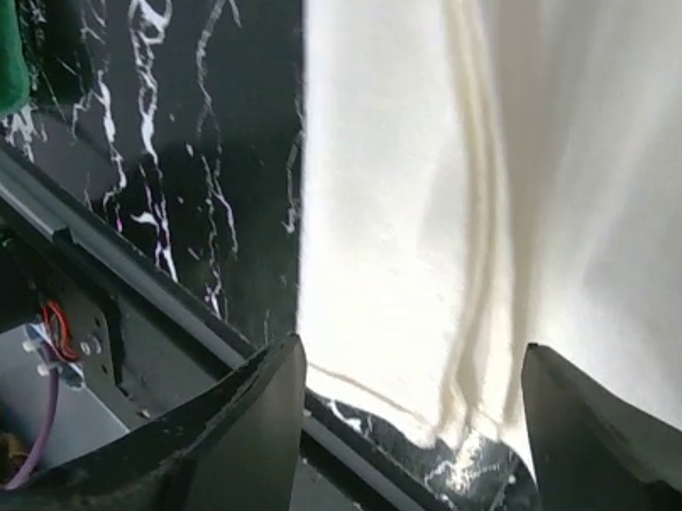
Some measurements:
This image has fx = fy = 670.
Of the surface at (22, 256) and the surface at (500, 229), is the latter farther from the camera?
No.

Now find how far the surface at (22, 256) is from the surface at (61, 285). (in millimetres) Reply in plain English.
Roughly 38 millimeters.

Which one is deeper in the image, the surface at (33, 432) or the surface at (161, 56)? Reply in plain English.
My answer is the surface at (33, 432).

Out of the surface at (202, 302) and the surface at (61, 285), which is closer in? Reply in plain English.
That would be the surface at (202, 302).

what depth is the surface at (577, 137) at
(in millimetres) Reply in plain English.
Maybe 160 millimeters.

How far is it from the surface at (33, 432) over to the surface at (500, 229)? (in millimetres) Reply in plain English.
Looks like 611 millimeters.

